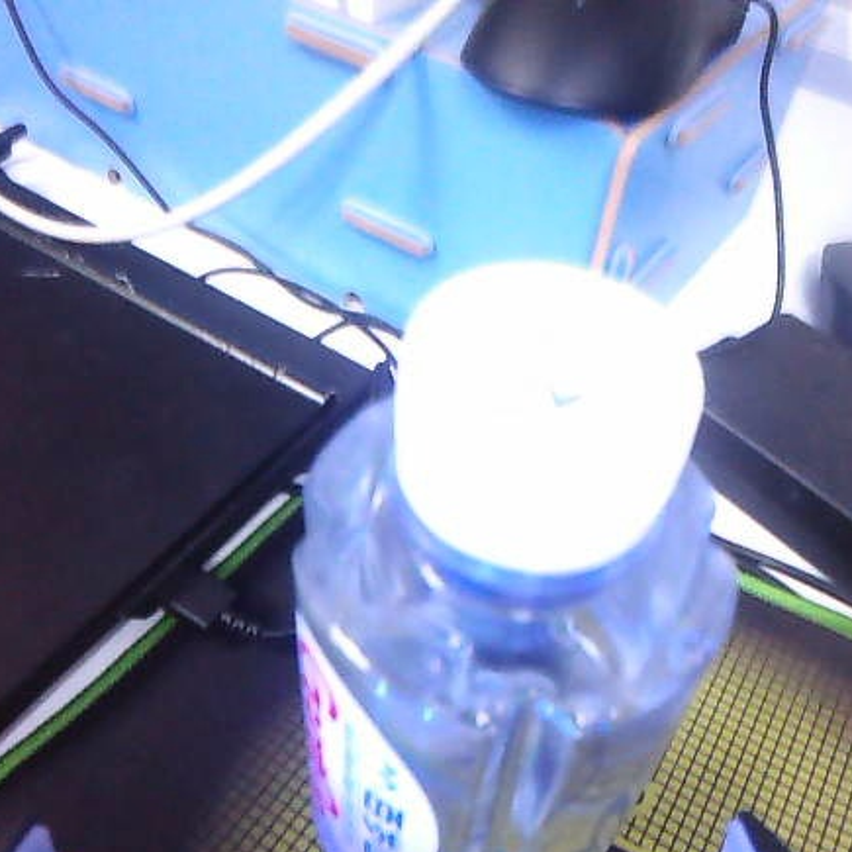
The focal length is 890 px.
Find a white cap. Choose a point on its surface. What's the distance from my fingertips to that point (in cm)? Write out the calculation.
Where the fingertips would meet: at (388, 814), depth ≈ 9.6 cm
White cap: at (549, 390), depth ≈ 8.9 cm
Ahead = object depth − fingertip depth = 8.9 − 9.6 = -0.7 cm
Right of the fingertips ≈ 1.7 cm
Down from the fingertips ≈ -4.5 cm
Total distance = √(ahead² + right² + down²) = √((-0.7)² + 1.7² + (-4.5)²) = 4.9 cm
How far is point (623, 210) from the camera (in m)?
0.29
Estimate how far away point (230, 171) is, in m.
0.37
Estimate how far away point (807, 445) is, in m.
0.30
